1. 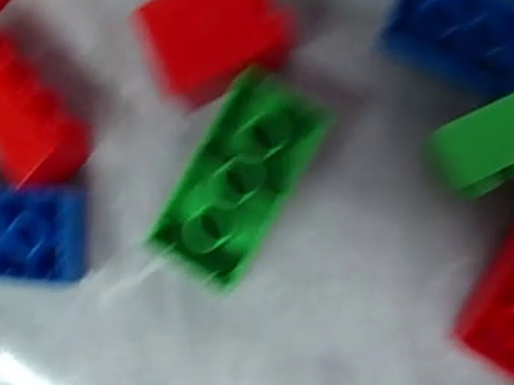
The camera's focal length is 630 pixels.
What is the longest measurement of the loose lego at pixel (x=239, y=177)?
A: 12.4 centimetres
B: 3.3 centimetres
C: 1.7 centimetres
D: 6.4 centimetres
D
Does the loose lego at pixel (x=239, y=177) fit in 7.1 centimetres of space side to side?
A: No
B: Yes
B
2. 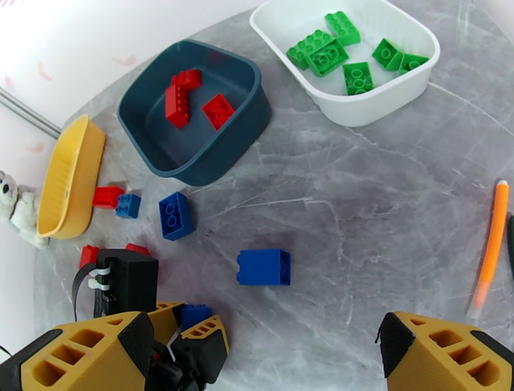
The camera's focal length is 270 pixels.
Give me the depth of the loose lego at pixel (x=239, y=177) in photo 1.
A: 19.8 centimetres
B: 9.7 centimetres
A
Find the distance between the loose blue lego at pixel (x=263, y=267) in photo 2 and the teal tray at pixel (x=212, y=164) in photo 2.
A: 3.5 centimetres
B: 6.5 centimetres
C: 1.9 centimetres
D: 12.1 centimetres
D
